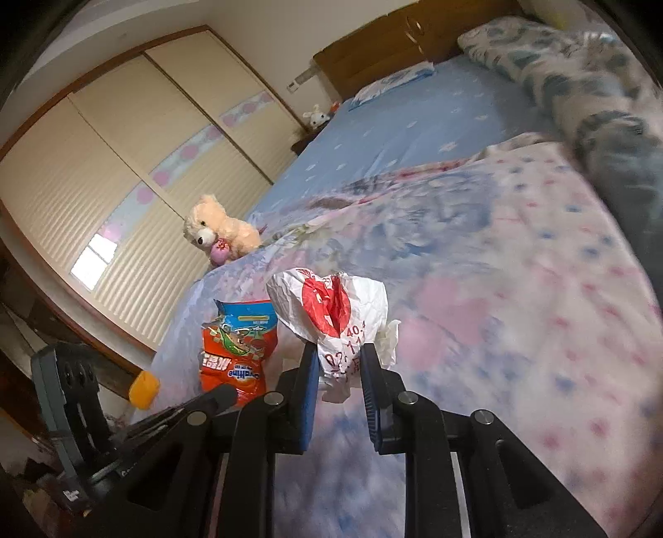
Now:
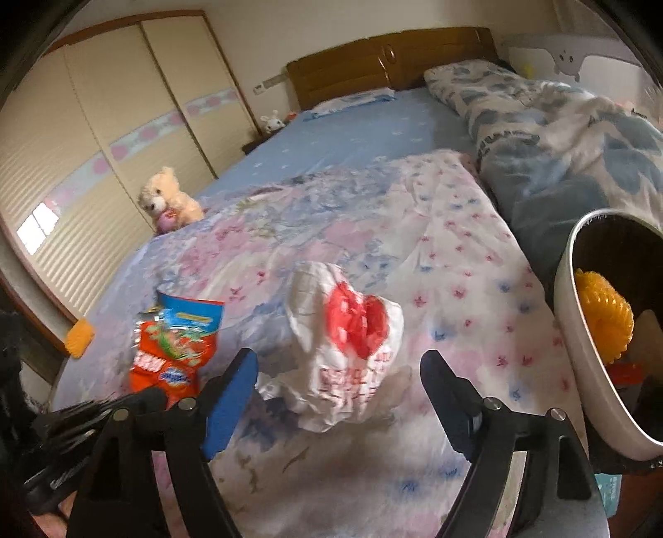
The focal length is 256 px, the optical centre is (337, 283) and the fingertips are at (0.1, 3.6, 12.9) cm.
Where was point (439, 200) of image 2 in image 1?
[566, 240]
